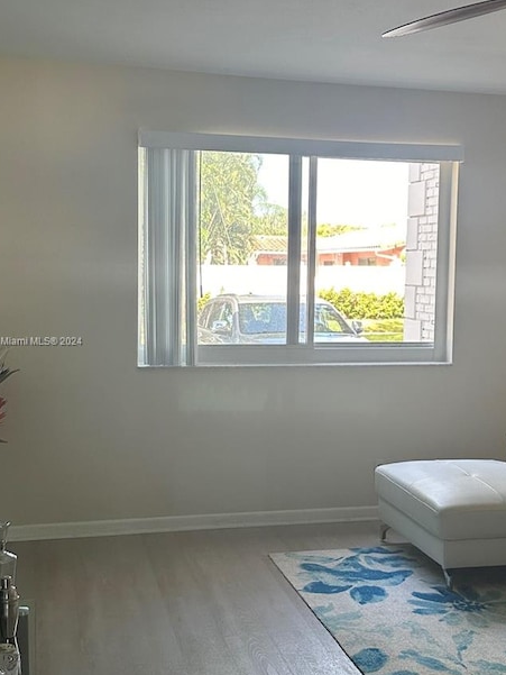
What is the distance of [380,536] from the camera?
4.84m

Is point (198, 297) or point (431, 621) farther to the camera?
point (198, 297)

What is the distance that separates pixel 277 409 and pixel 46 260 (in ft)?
4.90

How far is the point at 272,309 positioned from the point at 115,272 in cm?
92

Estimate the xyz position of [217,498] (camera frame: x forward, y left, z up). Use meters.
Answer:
(5.08, 0.20, -0.89)

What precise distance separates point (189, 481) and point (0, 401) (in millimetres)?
1147

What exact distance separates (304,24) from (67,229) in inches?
66.8

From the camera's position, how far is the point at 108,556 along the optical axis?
4.56m

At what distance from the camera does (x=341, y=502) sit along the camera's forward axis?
524 cm

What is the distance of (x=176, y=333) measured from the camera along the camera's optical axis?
16.4 ft

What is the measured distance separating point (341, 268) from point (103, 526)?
6.43 feet

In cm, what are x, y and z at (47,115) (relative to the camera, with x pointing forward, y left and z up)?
(474, 105, 114)

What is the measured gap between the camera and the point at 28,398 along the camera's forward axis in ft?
15.8

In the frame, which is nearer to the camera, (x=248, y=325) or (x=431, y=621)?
(x=431, y=621)

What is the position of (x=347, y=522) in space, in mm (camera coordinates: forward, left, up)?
(5190, -540, -1060)

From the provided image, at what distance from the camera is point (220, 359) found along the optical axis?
5142mm

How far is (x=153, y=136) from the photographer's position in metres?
4.85

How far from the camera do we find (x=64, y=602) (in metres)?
3.94

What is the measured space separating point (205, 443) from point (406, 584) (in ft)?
4.74

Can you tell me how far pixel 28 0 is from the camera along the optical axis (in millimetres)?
3667

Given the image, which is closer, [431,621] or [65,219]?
[431,621]
